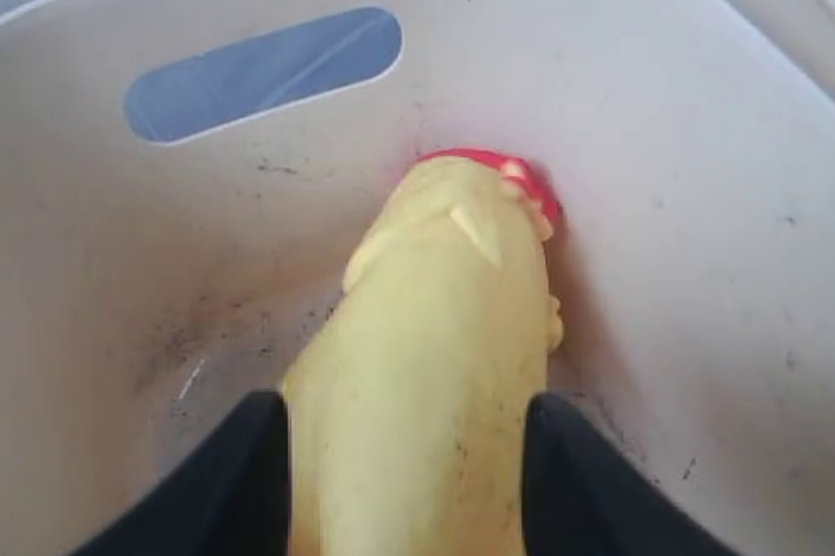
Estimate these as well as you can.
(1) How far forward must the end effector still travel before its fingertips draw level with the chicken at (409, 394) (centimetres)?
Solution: The fingertips would draw level with the chicken at (409, 394) after a forward move of 4.5 cm.
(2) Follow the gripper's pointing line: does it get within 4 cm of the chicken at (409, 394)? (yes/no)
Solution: yes
